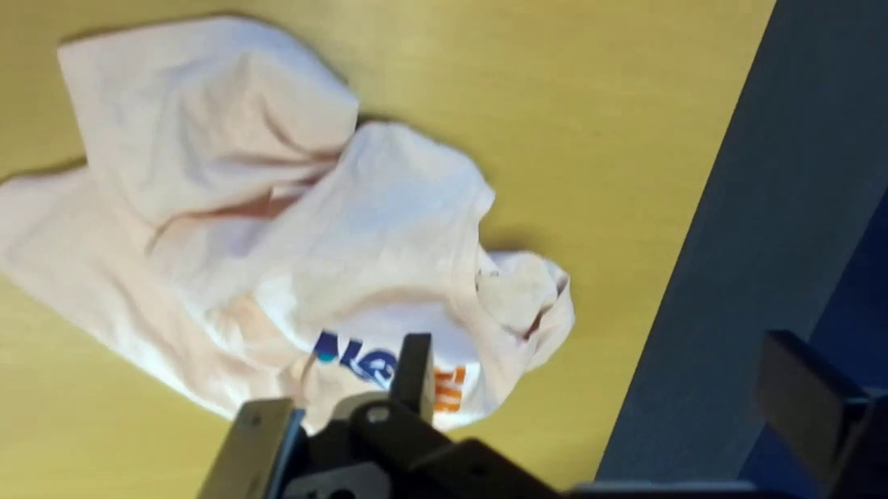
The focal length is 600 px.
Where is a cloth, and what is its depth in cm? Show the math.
Pixel: (252, 242)
Opposite edges: (74, 107), (505, 397)
Size in pixels = sqrt((505 - 74)^2 + (397 - 107)^2) = 519 px
True size: about 34.4 cm
Distance from the camera = focal length * true size / size in pixels = 600 * 34.4 / 519 = 39.8 cm
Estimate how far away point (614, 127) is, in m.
0.444
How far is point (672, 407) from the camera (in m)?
1.667
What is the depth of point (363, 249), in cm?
39.9
